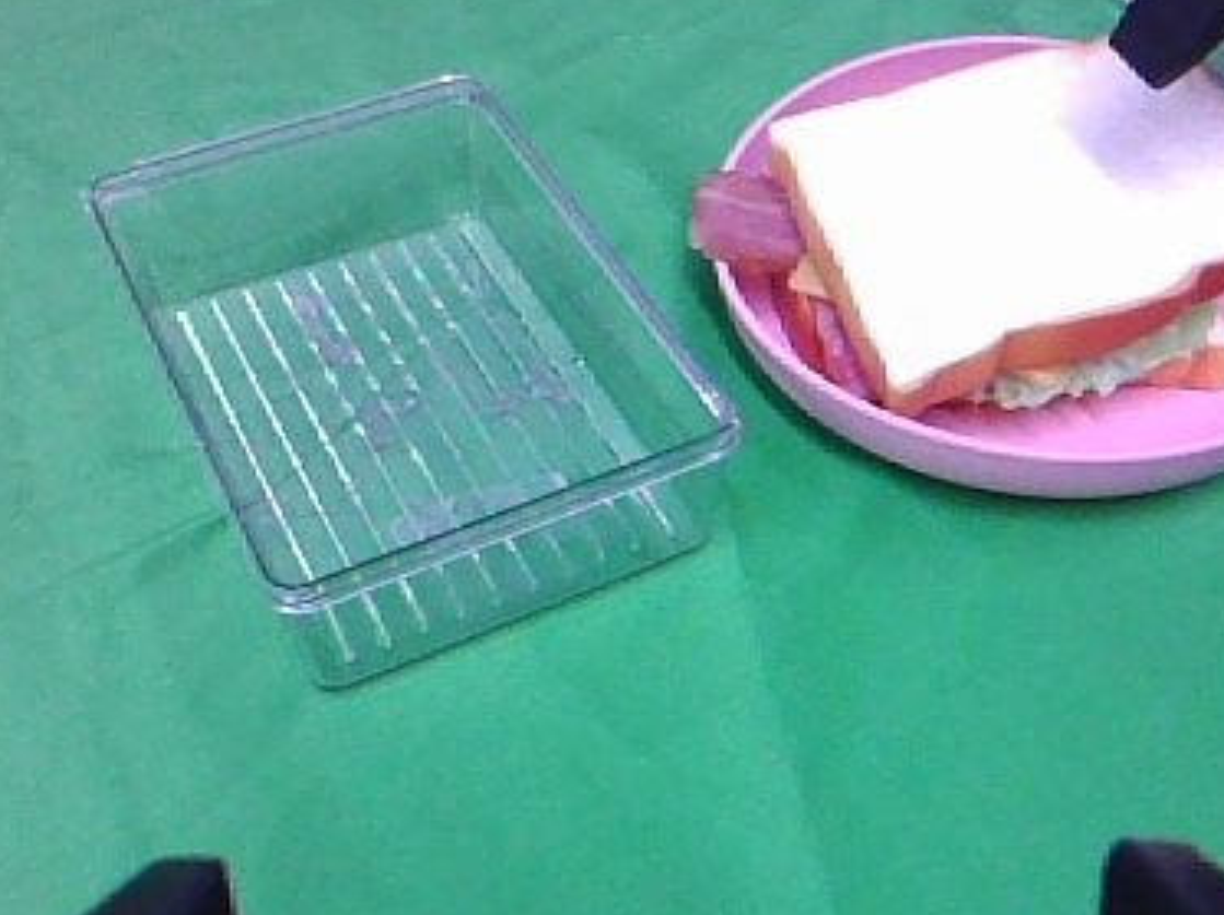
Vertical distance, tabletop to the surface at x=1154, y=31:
10.7 centimeters
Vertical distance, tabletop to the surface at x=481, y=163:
2.5 centimeters
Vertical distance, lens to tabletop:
35.7 centimeters
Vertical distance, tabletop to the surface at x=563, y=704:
0.0 centimeters
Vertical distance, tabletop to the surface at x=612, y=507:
3.3 centimeters
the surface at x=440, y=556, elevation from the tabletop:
4.5 centimeters
